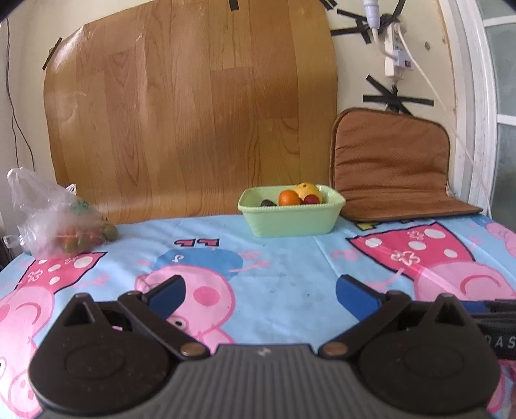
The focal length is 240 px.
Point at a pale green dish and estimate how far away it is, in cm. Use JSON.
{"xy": [290, 222], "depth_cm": 36.1}
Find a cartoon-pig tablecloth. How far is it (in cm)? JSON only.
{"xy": [284, 274], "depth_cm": 28.0}
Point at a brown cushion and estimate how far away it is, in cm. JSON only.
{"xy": [390, 168], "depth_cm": 51.3}
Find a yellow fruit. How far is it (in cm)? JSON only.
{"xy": [309, 190], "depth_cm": 44.0}
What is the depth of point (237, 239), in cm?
37.8
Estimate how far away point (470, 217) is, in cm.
37.3
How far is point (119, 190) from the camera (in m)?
0.52
